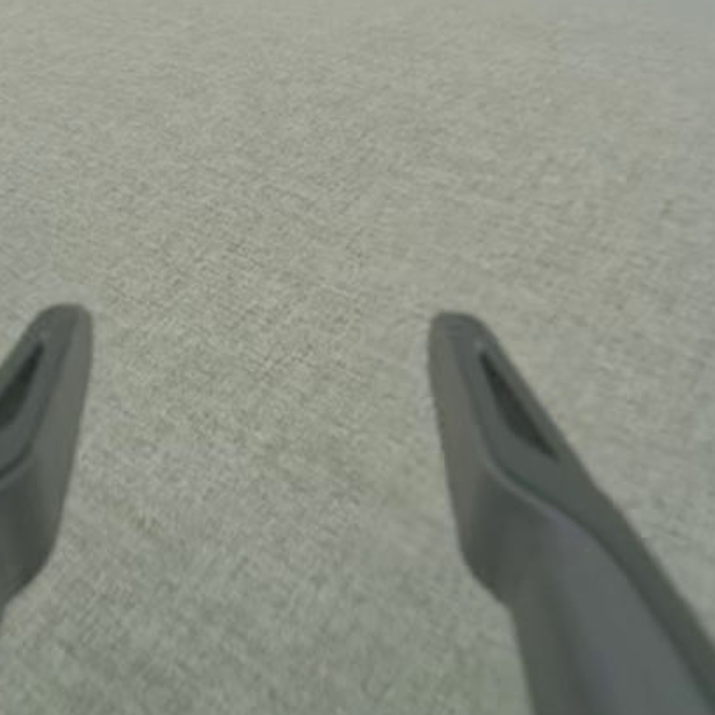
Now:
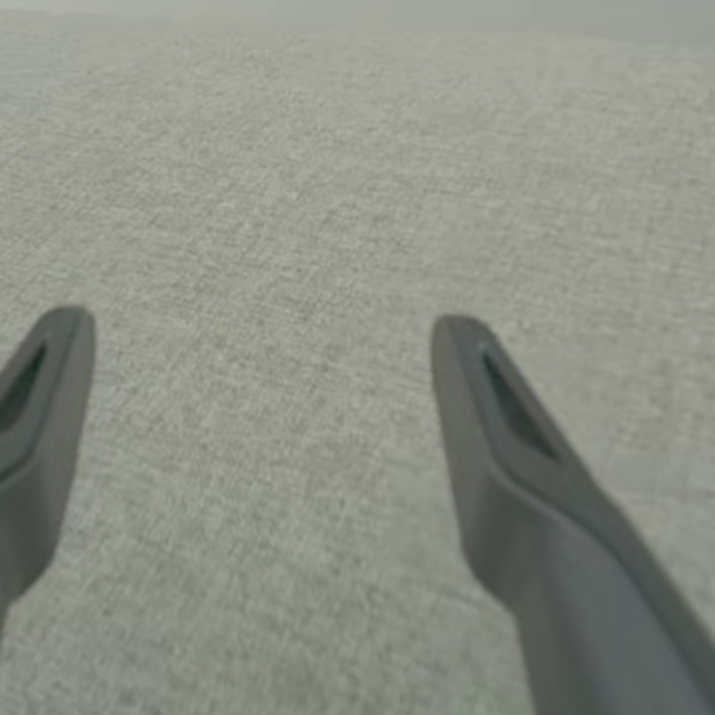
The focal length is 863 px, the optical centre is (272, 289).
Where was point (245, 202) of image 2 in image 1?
[577, 177]
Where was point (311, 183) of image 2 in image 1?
[645, 166]
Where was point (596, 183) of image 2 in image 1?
out of view
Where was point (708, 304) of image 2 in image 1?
out of view
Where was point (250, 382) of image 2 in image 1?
[633, 363]
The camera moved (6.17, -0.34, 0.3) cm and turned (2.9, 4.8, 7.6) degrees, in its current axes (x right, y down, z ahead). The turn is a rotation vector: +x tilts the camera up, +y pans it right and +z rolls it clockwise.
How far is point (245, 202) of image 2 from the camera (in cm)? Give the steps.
In image 1: (577, 177)
Lens distortion: small
Corrected for the turn = (577, 177) rotated by (-2.9, -4.8, -7.6) degrees = (482, 190)
Disparity in x = 482 - 245 = 237 px
Pixels from centre = 482 - 272 = 210 px
Depth = (focal length · move right - pixels from centre · move ahead) / disparity = (863 · 6.17 - 210 · 0.3) / 237 = (5324.71 - 63) / 237 = 5261.71 / 237 = 22.2 cm
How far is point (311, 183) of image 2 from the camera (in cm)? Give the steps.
In image 1: (645, 166)
Lens distortion: small
Corrected for the turn = (645, 166) rotated by (-2.9, -4.8, -7.6) degrees = (544, 172)
Disparity in x = 544 - 311 = 233 px
Pixels from centre = 544 - 272 = 272 px
Depth = (focal length · move right - pixels from centre · move ahead) / disparity = (863 · 6.17 - 272 · 0.3) / 233 = (5324.71 - 81.6) / 233 = 5243.11 / 233 = 22.5 cm
